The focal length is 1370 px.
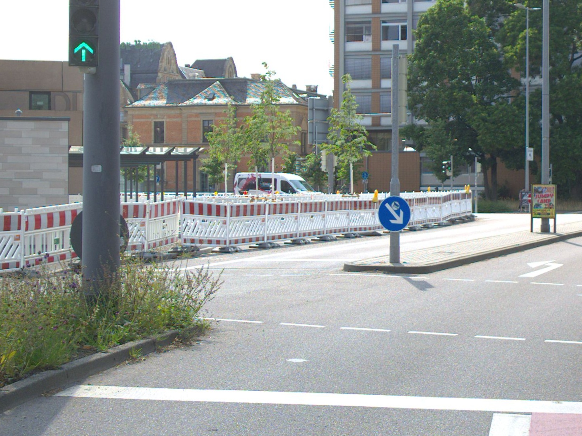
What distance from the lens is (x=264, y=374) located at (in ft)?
34.6

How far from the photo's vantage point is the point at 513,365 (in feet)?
37.8

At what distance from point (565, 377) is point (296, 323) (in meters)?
4.02

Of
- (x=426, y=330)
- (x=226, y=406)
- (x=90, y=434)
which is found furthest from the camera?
(x=426, y=330)

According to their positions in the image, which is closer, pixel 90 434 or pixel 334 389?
pixel 90 434

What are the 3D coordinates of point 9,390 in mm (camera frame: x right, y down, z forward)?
(-1807, 1107, 8892)

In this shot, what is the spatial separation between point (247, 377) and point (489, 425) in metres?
2.42

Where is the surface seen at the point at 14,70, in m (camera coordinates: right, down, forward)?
(-13.53, -7.17, 67.46)

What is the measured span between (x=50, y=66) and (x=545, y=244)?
4195cm

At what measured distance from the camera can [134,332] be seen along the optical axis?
1118 cm

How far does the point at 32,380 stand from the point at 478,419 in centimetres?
299

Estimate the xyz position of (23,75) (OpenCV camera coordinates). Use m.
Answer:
(-13.10, -6.95, 67.56)

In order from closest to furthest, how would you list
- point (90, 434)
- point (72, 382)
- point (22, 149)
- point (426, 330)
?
point (90, 434) < point (72, 382) < point (426, 330) < point (22, 149)

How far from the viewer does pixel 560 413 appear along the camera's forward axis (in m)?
9.21

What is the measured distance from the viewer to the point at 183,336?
1226 centimetres

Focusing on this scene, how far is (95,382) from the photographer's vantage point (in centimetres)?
1005

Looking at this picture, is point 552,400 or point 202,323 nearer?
point 552,400

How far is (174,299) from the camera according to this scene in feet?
42.4

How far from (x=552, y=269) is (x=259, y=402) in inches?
588

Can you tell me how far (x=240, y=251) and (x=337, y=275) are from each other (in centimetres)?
825

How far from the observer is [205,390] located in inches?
384

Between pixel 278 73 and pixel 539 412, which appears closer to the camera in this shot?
pixel 539 412

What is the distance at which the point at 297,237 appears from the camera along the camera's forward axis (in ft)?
110
